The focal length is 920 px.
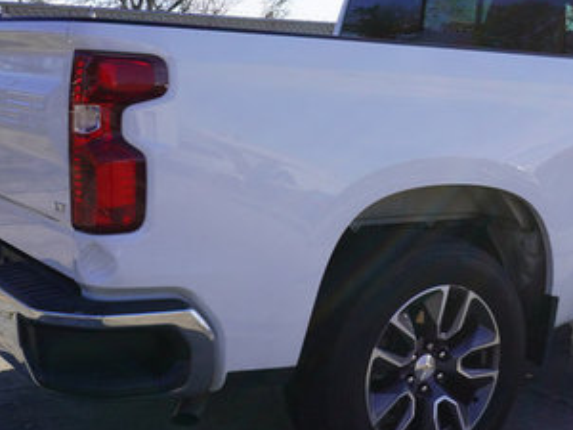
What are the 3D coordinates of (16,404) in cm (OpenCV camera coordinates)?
(-112, 79, 408)

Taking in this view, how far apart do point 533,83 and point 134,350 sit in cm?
164

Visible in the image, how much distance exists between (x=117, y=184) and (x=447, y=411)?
149 centimetres

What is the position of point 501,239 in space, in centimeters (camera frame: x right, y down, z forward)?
(82, 10, 346)

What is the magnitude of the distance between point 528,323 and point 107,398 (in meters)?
1.72

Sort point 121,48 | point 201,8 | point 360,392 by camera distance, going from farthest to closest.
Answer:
point 201,8 > point 360,392 > point 121,48

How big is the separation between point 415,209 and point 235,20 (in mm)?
8655

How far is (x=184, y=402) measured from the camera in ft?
9.28

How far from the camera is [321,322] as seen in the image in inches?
116

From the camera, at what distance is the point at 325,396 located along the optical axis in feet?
9.60

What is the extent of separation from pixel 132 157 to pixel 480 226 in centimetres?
148

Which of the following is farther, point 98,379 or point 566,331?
point 566,331

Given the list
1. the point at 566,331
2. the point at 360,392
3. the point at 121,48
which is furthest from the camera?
the point at 566,331

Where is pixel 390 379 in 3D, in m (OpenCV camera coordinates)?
(0.36, 0.56, 3.14)

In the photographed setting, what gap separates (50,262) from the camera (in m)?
2.78

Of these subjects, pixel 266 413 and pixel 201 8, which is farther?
pixel 201 8

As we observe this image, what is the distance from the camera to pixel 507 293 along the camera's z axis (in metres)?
3.25

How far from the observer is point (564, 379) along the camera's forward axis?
14.3 feet

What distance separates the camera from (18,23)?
2849 millimetres

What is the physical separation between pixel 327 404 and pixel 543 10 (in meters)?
2.00

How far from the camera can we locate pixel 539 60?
3.24 m

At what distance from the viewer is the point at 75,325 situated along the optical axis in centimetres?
252

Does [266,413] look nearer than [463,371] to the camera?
No
